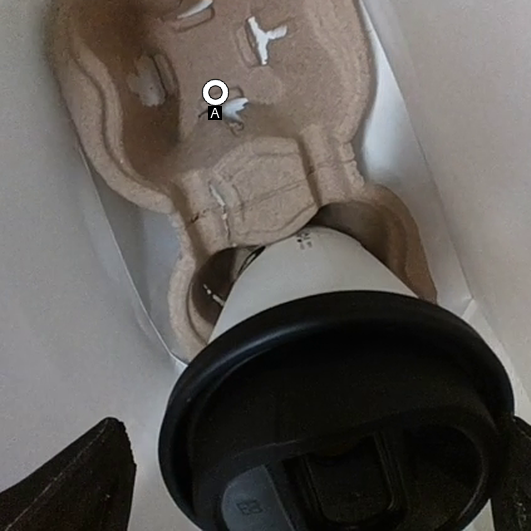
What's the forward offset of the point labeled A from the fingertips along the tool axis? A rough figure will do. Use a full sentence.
The along-axis distance from the fingertips to the point labeled A works out to 138 mm.

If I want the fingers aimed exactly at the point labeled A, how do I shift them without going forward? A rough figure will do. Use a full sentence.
You point straight at the point labeled A after moving 45 mm left and 63 mm up.

